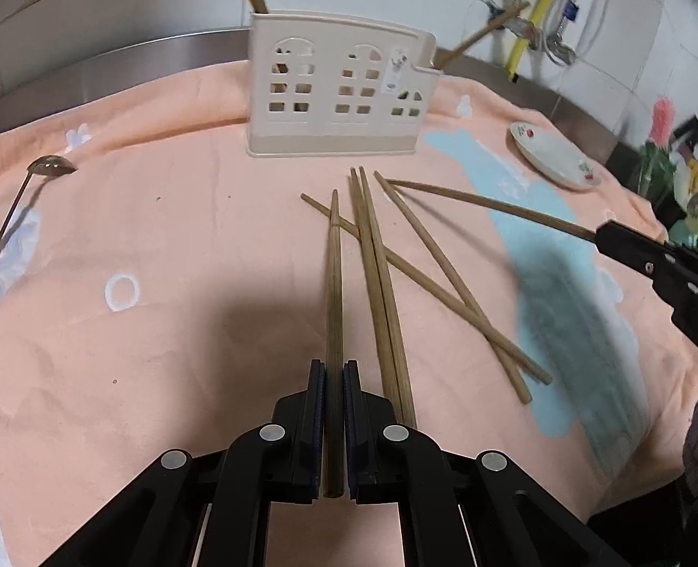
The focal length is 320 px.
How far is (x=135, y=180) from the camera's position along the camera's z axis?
0.764ft

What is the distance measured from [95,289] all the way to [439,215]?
0.28 meters

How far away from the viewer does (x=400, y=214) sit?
26.7 centimetres

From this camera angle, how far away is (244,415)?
0.476 feet

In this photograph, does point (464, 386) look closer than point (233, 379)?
No

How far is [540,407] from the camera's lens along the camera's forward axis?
178 mm

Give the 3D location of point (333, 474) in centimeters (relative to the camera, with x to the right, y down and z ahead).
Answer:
(-0.5, 6.8, 9.9)

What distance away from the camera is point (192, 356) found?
0.16 metres

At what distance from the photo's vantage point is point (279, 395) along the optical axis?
0.16m

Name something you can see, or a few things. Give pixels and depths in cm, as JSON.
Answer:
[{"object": "utensil holder", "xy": [339, 92], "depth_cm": 25.7}]

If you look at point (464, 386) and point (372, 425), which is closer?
point (372, 425)

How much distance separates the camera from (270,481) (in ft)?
0.20

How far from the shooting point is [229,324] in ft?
0.57

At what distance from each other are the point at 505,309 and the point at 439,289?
60mm

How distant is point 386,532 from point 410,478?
0.10 metres

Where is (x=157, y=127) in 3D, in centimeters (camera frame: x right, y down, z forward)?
(-20.7, -17.2, 27.2)

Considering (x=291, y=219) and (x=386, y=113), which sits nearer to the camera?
(x=291, y=219)
